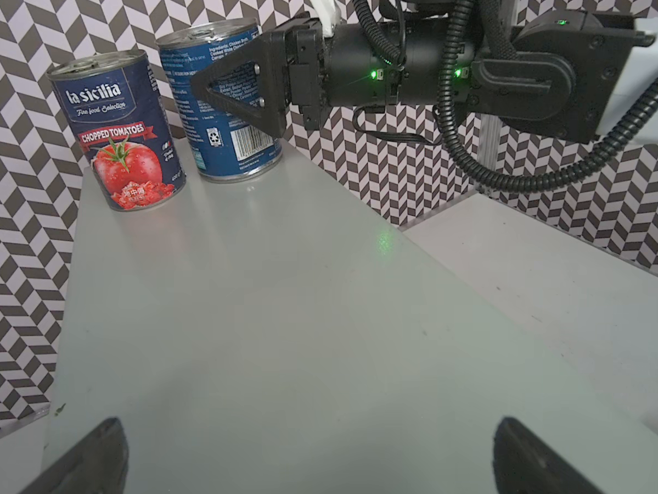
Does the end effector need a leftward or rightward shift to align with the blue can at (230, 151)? Left.
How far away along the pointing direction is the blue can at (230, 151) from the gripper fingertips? Approximately 10 inches.
